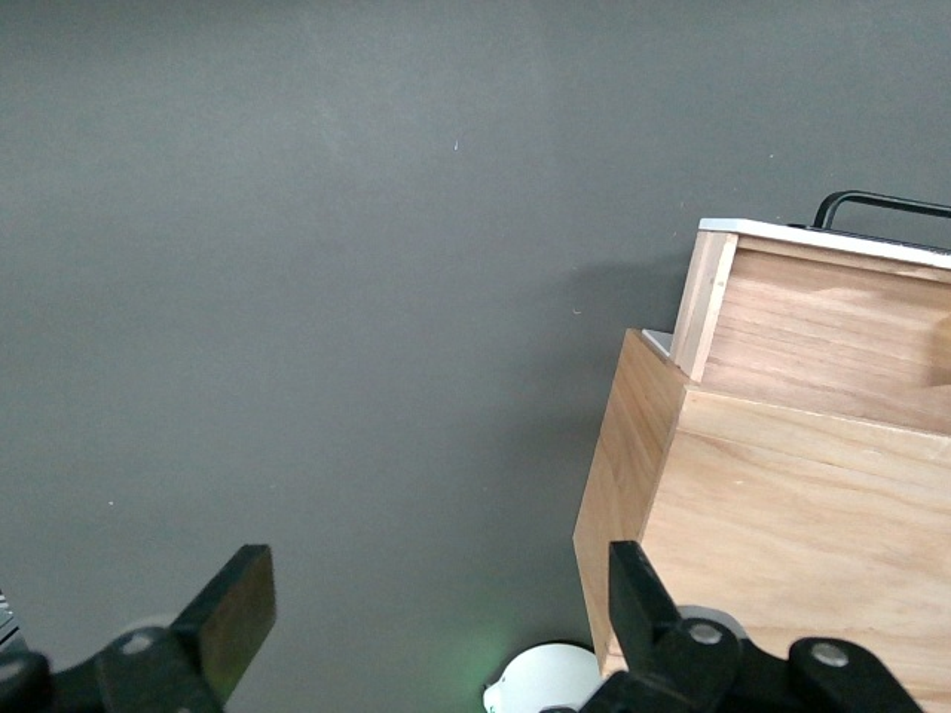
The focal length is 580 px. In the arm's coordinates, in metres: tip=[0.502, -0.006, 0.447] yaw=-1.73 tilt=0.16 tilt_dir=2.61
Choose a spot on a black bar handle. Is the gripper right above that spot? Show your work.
Black bar handle: pixel (859, 196)
Going straight down, the gripper lands at: (495, 318)
Gap right in the image ≈ 0.272 m
Gap up in the image ≈ 0.111 m
Image right, in the arm's axes = (cos(yaw), sin(yaw)) = (cos(-1.73), sin(-1.73)) = (-0.159, -0.987)
Image up, in the arm's axes = (-sin(yaw), cos(yaw)) = (0.987, -0.159)
Move = gap right * image right + gap up * image up = 0.272 * (-0.159, -0.987) + 0.111 * (0.987, -0.159) = (0.066, -0.286) m
Target = tip + move = (0.502, -0.006) + (0.066, -0.286) = (0.568, -0.292) m
Distance to move = sqrt(0.066^2 + (-0.286)^2) = 0.294 m
Lined up (within 0.02 m)? 0.294 >= 0.02, so no
